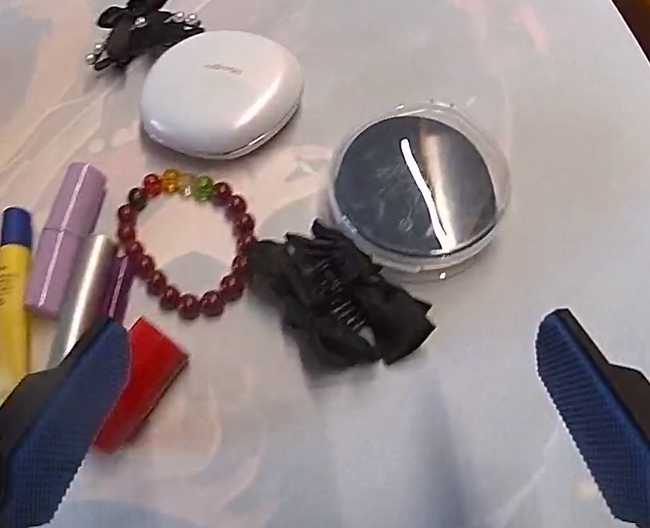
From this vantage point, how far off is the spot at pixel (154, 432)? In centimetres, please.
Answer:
Approximately 19.1 centimetres
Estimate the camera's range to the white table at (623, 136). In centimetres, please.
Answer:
Approximately 22.5 centimetres
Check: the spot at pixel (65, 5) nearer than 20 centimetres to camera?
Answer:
No
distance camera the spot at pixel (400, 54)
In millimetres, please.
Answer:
Approximately 260 millimetres
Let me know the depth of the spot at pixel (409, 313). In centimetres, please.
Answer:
Approximately 18.6 centimetres
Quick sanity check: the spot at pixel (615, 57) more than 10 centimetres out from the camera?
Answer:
Yes
